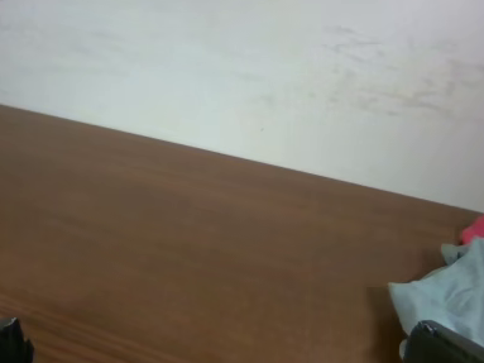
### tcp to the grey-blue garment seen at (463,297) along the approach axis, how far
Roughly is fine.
The grey-blue garment seen at (463,297) is 21 cm ahead.

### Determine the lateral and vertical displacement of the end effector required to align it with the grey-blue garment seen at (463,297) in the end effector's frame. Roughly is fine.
To center the grey-blue garment seen at (463,297) on the tool axis, the gripper moves 21 cm to the right and 16 cm down.

